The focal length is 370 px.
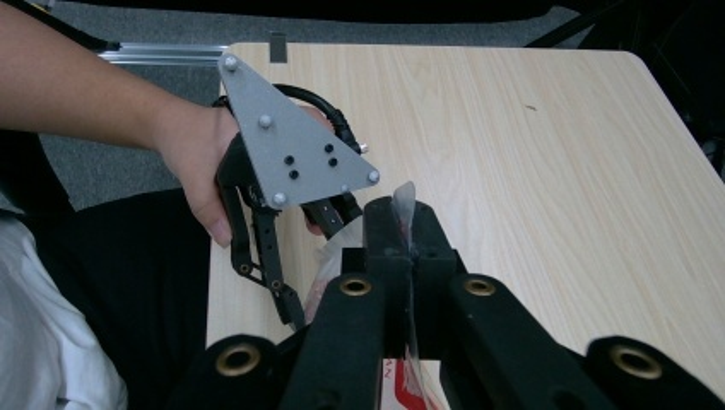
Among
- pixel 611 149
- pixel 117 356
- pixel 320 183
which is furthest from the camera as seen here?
pixel 611 149

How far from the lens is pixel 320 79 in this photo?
450 mm

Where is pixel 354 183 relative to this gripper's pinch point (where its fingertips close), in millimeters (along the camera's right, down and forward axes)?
(-13, -18, 85)

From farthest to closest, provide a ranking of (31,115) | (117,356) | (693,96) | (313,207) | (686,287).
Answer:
(693,96) > (686,287) > (117,356) > (31,115) > (313,207)

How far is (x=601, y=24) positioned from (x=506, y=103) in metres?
1.20

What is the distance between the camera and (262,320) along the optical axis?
31.4 centimetres

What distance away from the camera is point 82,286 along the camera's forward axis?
0.35 metres

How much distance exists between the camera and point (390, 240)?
87 mm

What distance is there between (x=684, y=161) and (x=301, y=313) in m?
0.52

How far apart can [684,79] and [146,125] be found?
63.08 inches

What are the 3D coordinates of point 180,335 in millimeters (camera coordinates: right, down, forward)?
(-189, 136, 384)

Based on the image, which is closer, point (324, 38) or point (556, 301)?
point (556, 301)

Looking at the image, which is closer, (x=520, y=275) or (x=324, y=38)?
(x=520, y=275)

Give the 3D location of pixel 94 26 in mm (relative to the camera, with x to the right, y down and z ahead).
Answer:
(-917, -613, 1266)

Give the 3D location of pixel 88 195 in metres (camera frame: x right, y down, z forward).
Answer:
(-0.742, -0.025, 1.000)

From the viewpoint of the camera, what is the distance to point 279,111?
174 mm

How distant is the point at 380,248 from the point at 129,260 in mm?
395

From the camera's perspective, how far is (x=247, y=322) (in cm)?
31.2

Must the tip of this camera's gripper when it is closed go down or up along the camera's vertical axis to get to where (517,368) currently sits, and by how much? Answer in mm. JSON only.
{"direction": "down", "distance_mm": 16}

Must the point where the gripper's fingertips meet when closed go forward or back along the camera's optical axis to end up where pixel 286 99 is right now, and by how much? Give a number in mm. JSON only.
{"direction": "forward", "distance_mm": 62}

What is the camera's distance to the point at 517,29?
5.037ft

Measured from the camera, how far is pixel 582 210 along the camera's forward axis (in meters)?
0.41

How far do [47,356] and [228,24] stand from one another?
4.365ft

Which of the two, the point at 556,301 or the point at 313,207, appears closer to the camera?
the point at 313,207

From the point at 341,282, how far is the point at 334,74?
424mm

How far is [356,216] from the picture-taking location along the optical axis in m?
0.26

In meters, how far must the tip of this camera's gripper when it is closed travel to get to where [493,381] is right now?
0.06
